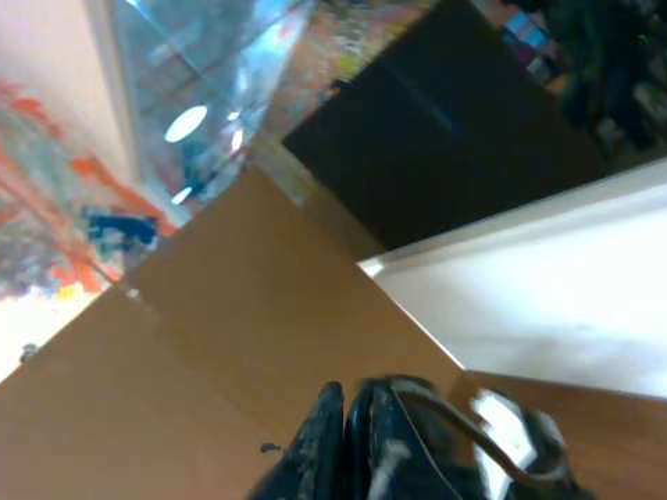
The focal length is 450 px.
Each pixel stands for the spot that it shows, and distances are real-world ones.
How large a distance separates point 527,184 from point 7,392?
4.510 ft

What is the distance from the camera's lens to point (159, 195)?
2.40m

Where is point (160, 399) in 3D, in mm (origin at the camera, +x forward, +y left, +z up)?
(955, 357, -310)

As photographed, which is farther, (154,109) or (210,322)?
(154,109)

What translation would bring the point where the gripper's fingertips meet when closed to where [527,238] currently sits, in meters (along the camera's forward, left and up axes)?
(0.560, -0.284, 0.052)

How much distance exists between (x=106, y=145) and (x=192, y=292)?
1459 mm

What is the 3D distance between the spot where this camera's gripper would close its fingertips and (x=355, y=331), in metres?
1.04

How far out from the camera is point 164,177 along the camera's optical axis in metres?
2.42

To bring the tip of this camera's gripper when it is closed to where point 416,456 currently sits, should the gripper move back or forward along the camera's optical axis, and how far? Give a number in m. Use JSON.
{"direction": "back", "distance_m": 0.032}

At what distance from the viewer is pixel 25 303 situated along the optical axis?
82.40 inches

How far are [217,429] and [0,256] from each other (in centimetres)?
170.3

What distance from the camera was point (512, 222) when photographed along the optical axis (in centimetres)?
68.9

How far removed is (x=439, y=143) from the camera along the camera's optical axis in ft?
4.15

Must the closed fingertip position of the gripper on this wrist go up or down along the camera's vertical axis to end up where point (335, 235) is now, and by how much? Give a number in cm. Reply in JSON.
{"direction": "up", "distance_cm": 7.3}

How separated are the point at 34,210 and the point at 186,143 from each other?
2.513 ft

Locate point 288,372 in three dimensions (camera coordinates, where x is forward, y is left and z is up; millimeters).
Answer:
(1050, 102, -284)

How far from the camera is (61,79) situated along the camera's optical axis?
5.910ft

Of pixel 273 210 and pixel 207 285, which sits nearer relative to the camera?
pixel 207 285

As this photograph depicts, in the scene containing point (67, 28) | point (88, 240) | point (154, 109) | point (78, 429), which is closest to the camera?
point (78, 429)

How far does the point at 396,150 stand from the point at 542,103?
587mm

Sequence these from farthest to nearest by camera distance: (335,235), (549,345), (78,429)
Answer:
1. (335,235)
2. (78,429)
3. (549,345)

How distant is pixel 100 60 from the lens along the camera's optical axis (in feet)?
4.41

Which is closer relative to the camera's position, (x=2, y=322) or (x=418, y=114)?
(x=418, y=114)

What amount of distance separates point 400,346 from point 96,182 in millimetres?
1863

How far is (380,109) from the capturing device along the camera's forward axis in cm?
122.6

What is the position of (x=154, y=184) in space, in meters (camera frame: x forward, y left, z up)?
(2.401, 0.926, 0.344)

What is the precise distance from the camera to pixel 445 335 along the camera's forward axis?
3.701 feet
